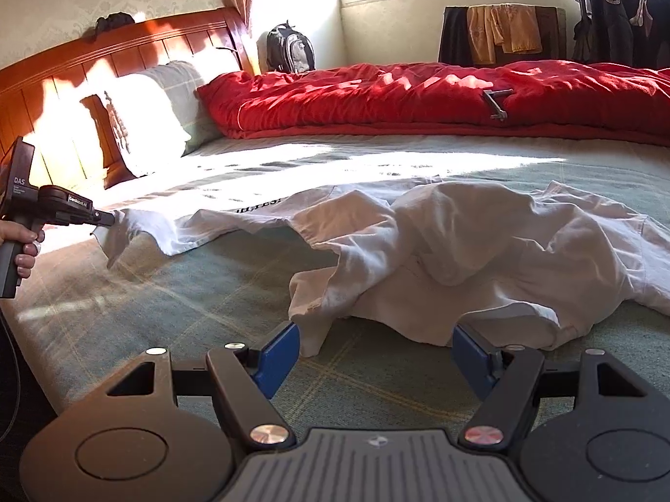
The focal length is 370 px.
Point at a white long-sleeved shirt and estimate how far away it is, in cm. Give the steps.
Position in the image: (464, 242)
Opposite edges: (438, 345), (440, 181)
Size in the image = √((440 − 438)² + (345 − 181)²) = 164 px
Real size ≈ 14.0 cm
Distance from the camera = focal length × real size / size in the image = 370 × 14.0 / 164 = 31.6 cm
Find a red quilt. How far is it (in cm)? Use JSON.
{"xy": [488, 105], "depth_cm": 76.7}
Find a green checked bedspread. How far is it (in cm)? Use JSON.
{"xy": [146, 300], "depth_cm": 37.8}
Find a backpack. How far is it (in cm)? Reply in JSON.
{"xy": [290, 49], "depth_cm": 172.1}
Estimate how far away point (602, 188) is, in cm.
47.2
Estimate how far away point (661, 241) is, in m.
0.328
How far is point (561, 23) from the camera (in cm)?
143.3
